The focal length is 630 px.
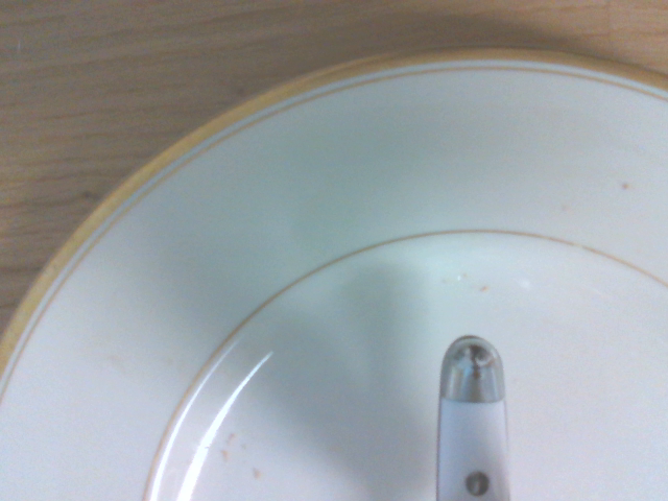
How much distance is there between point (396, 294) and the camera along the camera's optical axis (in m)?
0.17

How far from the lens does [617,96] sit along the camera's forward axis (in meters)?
0.16

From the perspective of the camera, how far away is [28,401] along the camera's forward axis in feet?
0.53

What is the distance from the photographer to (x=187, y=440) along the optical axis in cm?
17.5

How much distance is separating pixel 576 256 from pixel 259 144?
0.09 m

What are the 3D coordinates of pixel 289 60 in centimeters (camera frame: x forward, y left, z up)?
(18.7, 1.3, 5.4)

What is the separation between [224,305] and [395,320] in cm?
4.7

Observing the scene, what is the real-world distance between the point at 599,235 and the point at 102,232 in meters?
0.13

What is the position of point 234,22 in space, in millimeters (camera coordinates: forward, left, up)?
(188, 30, 65)

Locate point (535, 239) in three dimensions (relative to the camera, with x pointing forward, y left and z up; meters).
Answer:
(0.170, -0.054, 0.001)

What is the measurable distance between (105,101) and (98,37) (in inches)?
0.76

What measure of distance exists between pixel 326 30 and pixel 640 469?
14.9cm

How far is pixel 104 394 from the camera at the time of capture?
166 mm

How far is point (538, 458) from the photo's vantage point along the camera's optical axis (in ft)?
0.55

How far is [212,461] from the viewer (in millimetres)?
175

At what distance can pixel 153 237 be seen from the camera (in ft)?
0.54

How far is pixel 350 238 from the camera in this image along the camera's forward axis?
0.17 m

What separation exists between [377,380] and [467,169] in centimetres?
6.2
